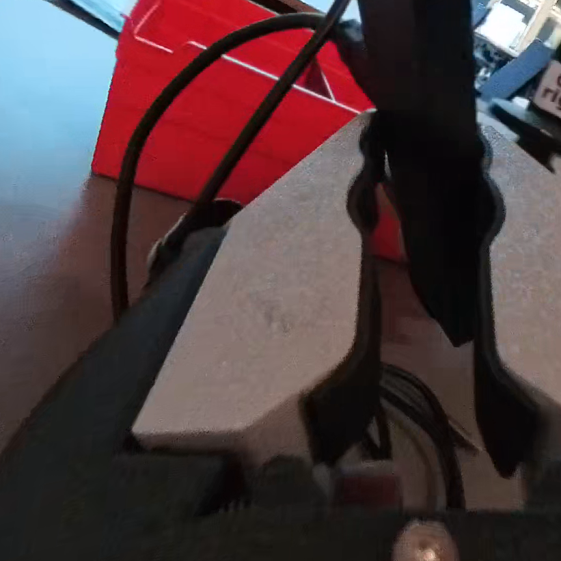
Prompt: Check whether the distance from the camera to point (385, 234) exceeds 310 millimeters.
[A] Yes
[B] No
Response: A

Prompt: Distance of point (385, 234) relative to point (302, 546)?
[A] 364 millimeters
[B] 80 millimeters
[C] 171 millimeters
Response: A

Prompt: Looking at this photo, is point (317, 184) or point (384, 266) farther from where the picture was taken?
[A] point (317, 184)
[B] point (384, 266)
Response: B

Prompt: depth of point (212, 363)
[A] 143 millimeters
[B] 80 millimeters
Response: B

